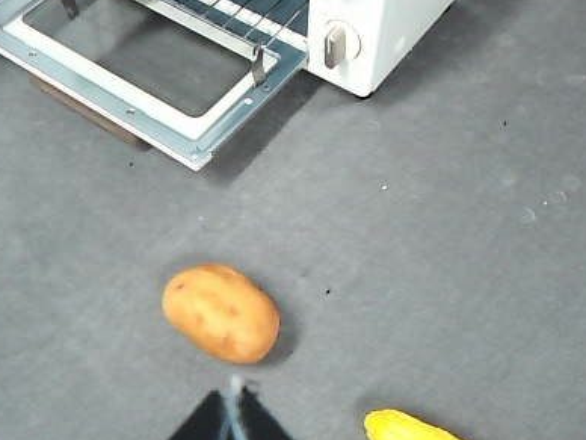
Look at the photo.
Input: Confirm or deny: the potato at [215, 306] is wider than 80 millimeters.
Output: No
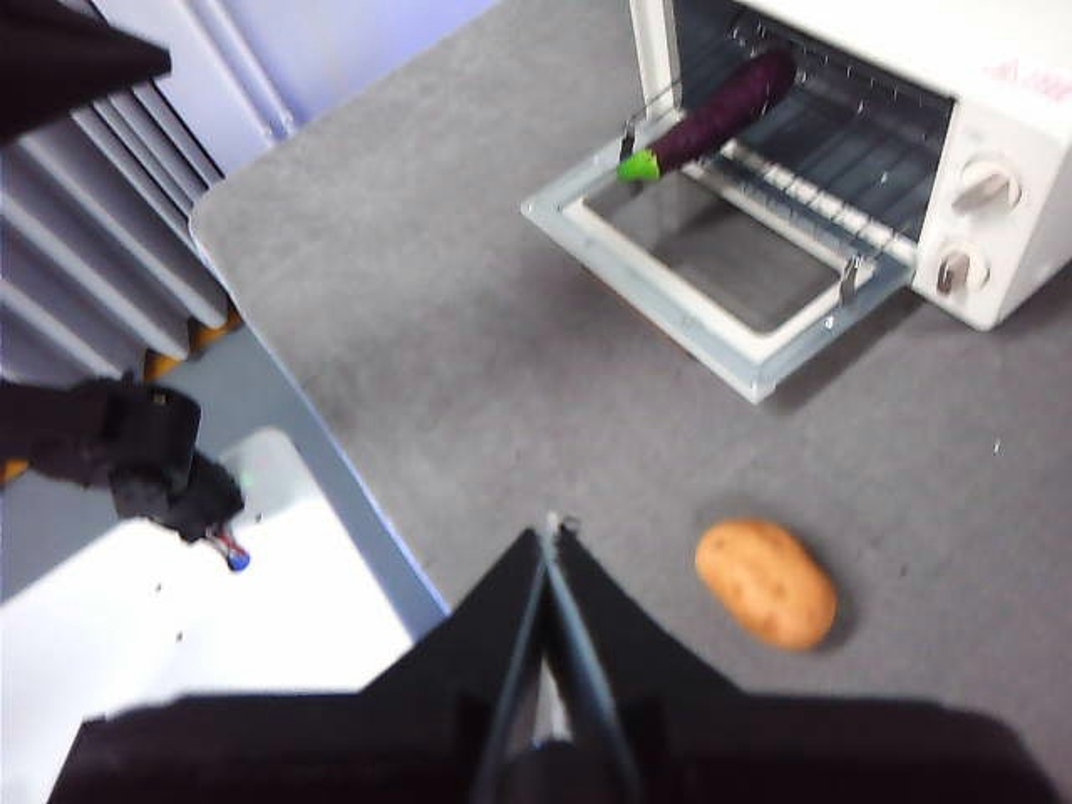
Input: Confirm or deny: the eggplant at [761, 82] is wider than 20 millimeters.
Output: Yes
